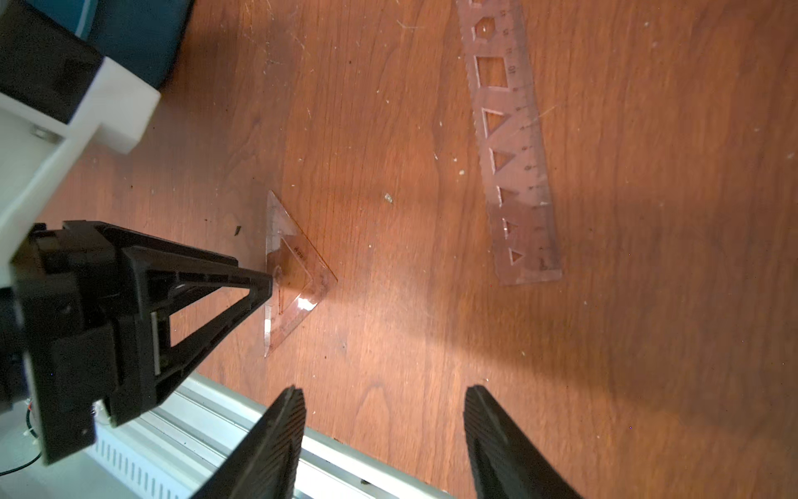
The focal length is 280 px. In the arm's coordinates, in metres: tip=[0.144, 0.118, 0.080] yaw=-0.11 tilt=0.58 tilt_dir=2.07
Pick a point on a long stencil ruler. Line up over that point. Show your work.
Long stencil ruler: at (491, 19)
Where the gripper would land: (435, 339)
Offset right in the picture ≈ 0.031 m
Offset up in the picture ≈ 0.168 m
Picture right, in the arm's axes = (cos(yaw), sin(yaw)) = (cos(-0.11), sin(-0.11)) = (0.994, -0.110)
Picture up, in the arm's axes = (-sin(yaw), cos(yaw)) = (0.110, 0.994)
Move = offset right · picture right + offset up · picture up = 0.031 · (0.994, -0.110) + 0.168 · (0.110, 0.994) = (0.049, 0.164) m
Goal = tip + move = (0.144, 0.118) + (0.049, 0.164) = (0.193, 0.282) m
Length of the move = √(0.049² + 0.164²) = 0.171 m
Lined up to begin with (within 0.02 m)? 0.171 ≥ 0.02, so no
